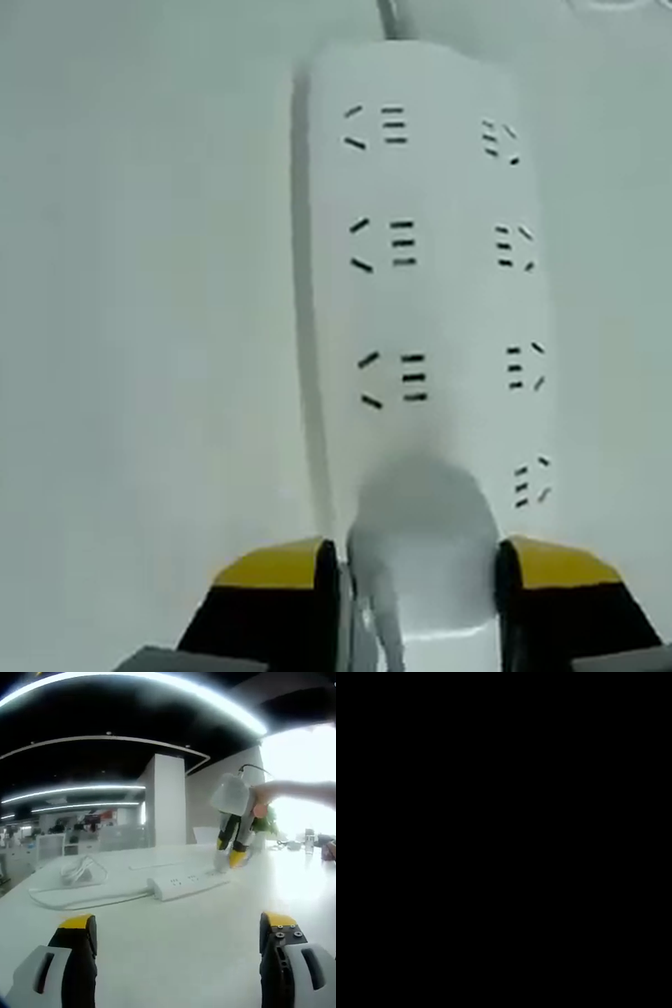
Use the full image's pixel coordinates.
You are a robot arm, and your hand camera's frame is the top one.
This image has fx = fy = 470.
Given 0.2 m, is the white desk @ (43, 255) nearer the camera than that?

Yes.

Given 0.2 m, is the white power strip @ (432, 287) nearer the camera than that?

Yes.

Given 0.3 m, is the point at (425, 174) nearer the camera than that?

Yes.

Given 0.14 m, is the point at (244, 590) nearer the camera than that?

Yes.

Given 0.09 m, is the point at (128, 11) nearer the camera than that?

No.

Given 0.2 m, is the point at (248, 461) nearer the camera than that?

Yes.

